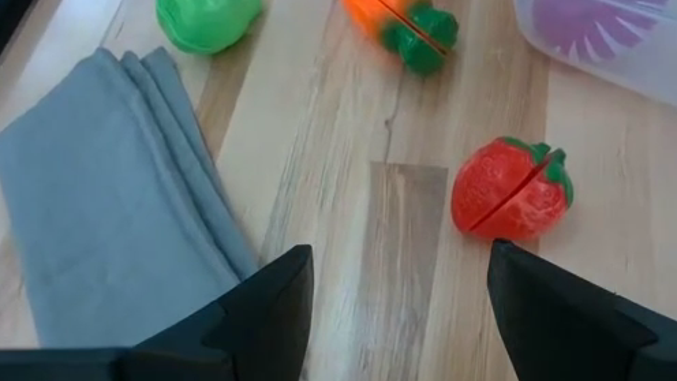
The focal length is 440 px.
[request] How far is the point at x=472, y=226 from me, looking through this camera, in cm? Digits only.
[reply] 18.3
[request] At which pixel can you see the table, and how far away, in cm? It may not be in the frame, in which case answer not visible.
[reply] x=371, y=109, 24.2 cm
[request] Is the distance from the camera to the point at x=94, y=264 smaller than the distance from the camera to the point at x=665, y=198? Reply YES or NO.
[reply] NO
